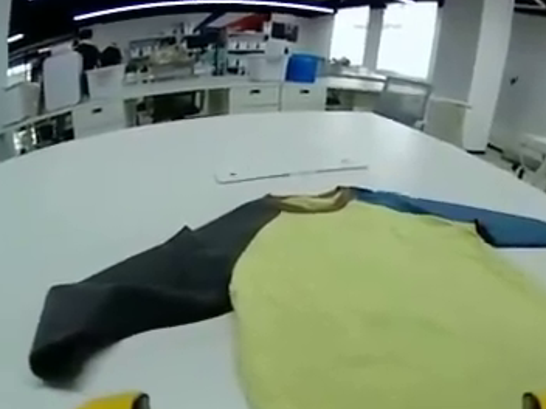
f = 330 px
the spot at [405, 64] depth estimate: 5.50 m
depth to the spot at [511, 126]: 4.24 m
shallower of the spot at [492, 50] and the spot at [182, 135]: The spot at [182, 135]
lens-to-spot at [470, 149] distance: 4.10 m
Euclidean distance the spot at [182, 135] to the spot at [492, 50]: 4.65 m
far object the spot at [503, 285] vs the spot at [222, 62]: The spot at [222, 62]
